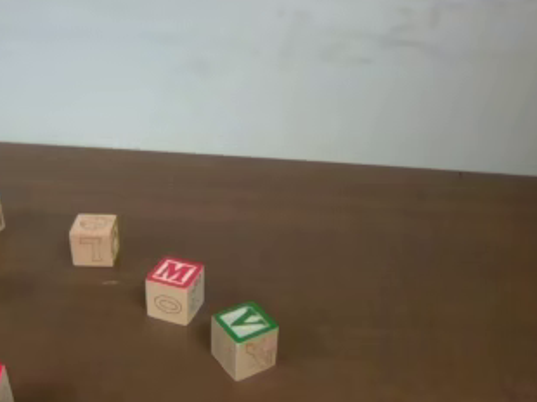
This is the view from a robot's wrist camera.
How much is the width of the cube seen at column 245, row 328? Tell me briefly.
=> That'd be about 4.3 cm.
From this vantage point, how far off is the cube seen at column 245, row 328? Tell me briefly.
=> Its depth is about 33.0 cm.
